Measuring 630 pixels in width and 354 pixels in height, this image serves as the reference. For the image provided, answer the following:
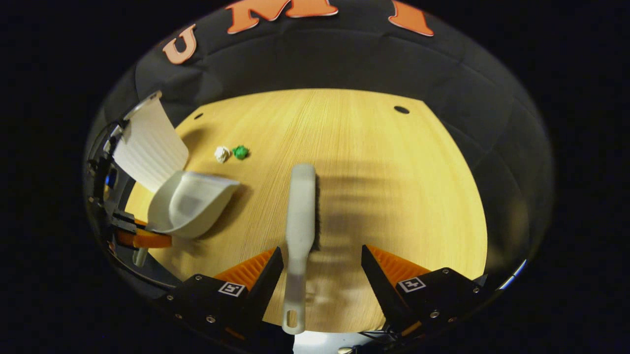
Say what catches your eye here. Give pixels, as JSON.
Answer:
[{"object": "bristled broom", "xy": [301, 211]}]

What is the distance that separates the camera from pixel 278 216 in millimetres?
228

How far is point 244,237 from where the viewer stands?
0.211 m

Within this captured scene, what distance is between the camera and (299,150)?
0.305m

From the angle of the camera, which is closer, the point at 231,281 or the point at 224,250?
the point at 231,281

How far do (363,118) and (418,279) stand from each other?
1.267 ft

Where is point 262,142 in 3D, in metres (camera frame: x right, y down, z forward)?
(-0.120, -0.098, 0.329)

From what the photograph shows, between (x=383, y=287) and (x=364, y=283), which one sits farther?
(x=364, y=283)

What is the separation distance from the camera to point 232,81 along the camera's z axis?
1.448ft

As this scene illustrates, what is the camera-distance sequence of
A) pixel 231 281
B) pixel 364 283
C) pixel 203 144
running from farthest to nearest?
pixel 203 144 > pixel 364 283 > pixel 231 281

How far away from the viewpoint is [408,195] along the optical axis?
22.7cm

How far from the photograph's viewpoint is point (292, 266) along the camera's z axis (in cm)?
14.1

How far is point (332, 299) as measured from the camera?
149 mm

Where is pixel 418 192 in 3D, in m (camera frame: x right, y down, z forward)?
(0.175, 0.023, 0.227)

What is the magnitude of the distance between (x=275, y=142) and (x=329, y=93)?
305mm

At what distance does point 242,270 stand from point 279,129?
0.339 meters

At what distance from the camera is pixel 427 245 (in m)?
0.175

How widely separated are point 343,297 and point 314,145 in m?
0.300
